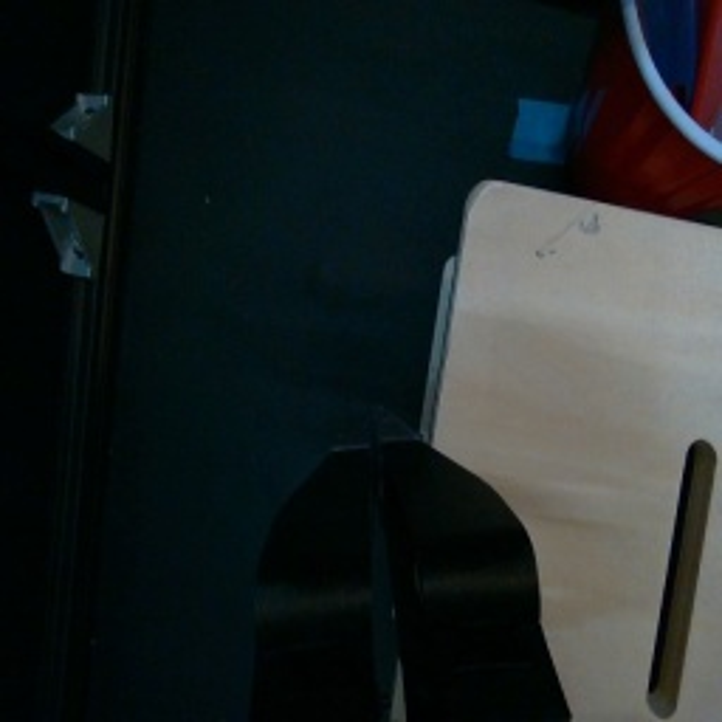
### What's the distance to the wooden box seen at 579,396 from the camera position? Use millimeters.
Around 129 mm.

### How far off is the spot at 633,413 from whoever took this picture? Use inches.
Somewhere near 5.1 in.

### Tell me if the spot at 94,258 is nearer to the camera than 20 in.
yep

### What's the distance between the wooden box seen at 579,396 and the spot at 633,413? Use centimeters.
Just about 1.6 cm.

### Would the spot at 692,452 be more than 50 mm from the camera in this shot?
yep

